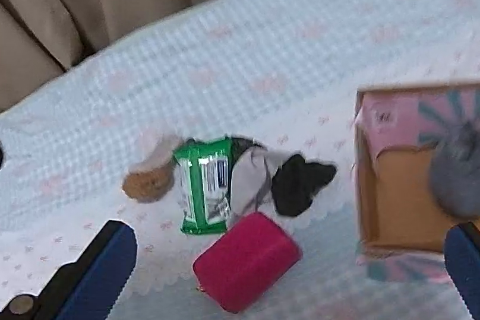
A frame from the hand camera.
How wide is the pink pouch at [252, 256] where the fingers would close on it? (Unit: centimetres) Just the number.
7.1
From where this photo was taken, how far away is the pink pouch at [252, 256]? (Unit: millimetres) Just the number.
340
